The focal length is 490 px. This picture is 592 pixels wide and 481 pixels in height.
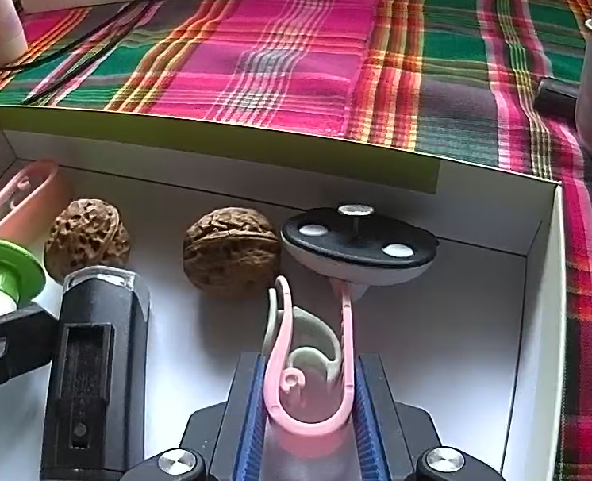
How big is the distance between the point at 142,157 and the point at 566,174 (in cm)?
17.4

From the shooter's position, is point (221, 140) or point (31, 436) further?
point (221, 140)

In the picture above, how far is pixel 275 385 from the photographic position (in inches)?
4.39

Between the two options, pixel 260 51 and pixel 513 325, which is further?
pixel 260 51

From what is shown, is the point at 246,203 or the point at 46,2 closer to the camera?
the point at 246,203

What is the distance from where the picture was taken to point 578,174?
182mm

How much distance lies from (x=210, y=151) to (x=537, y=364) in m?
0.126

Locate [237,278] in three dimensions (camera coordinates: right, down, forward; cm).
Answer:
(-1.7, 1.1, 14.1)

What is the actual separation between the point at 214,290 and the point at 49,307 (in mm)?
66

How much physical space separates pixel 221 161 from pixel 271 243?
45 millimetres

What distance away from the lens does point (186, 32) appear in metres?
0.289

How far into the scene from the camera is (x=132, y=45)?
287mm

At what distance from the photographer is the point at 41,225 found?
0.179 meters

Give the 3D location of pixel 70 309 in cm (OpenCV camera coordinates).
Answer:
(-6.6, 2.0, 13.1)

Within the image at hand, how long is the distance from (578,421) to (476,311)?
0.156 ft

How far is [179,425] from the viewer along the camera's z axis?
129 mm

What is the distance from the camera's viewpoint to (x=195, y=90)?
0.240 metres

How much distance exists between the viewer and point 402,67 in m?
0.240

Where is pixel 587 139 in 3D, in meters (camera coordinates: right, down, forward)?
(0.122, -0.043, 0.176)

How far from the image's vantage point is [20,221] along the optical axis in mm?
169

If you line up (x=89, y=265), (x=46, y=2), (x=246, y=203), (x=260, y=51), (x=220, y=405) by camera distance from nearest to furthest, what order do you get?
(x=220, y=405), (x=89, y=265), (x=246, y=203), (x=260, y=51), (x=46, y=2)

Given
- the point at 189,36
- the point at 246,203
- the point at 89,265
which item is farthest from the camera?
the point at 189,36

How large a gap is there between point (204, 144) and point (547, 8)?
285 millimetres
